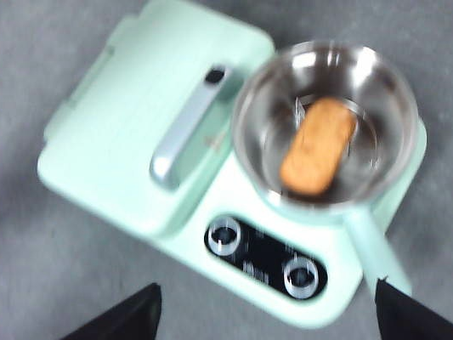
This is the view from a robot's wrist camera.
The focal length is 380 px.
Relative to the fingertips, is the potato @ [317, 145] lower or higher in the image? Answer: Higher
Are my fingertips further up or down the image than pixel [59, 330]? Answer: Up
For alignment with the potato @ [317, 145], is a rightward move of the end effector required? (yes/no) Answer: Yes
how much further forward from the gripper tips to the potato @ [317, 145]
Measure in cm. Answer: About 21 centimeters
